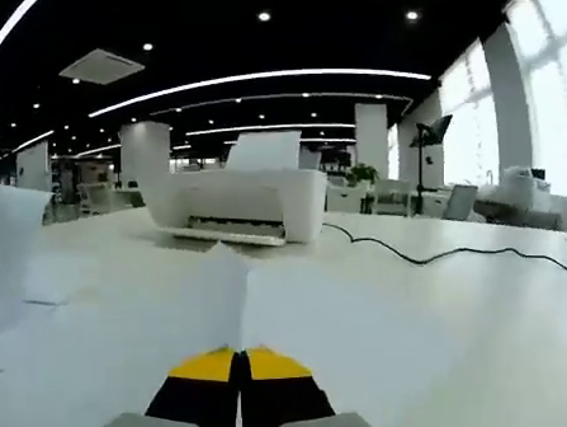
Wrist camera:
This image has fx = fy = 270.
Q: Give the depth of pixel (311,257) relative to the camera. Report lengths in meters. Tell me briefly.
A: In camera coordinates, pixel (311,257) has a depth of 0.456 meters.
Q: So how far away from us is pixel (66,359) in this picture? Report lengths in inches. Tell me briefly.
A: In camera coordinates, pixel (66,359) has a depth of 5.3 inches.
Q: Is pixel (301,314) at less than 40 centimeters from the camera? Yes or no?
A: Yes
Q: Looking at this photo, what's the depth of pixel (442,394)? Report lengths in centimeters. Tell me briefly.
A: Pixel (442,394) appears at a camera distance of 12.8 centimeters.
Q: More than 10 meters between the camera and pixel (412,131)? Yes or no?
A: No
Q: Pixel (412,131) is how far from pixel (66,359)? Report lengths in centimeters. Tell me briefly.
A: distance from pixel (66,359) to pixel (412,131) is roughly 637.2 centimeters
